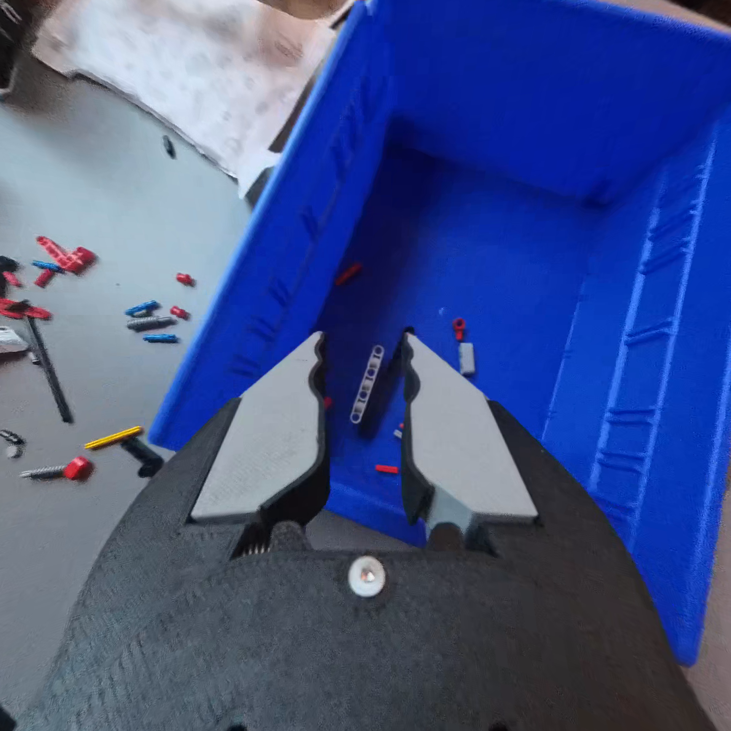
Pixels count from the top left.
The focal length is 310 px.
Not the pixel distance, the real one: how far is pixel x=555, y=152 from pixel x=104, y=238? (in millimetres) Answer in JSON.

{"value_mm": 361}

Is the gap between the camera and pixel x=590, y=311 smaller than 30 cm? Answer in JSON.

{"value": true}

